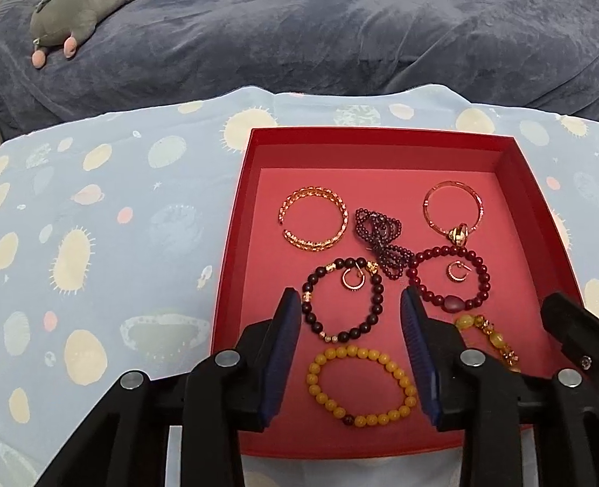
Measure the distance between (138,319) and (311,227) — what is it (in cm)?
15.9

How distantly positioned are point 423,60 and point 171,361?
2.564ft

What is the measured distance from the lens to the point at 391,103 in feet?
1.153

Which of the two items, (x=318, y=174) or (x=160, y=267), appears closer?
(x=160, y=267)

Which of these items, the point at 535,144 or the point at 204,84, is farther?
the point at 204,84

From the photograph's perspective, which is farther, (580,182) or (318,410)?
(580,182)

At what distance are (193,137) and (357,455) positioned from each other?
33.0 centimetres

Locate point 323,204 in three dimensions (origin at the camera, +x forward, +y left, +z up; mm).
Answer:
(280, -20, 33)

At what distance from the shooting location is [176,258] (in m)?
0.263

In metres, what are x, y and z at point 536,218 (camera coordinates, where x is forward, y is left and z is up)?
(0.220, -0.192, 0.016)

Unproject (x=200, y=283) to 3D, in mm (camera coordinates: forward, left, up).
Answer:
(250, 77, -32)

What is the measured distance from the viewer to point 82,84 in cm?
68.5

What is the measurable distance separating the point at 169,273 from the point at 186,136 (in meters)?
0.166

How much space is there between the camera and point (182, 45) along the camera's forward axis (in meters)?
0.653

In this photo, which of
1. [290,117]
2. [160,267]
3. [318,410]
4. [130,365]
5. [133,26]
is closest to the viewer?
[318,410]

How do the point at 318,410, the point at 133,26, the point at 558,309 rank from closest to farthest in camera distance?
the point at 558,309, the point at 318,410, the point at 133,26

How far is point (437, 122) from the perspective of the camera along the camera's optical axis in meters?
0.331

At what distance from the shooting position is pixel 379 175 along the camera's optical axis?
0.293m

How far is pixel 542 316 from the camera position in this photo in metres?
0.110

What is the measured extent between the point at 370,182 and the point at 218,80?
597mm

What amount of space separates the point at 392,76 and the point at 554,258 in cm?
65.6

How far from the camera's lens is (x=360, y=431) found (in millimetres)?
185

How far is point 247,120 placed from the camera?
0.342 meters
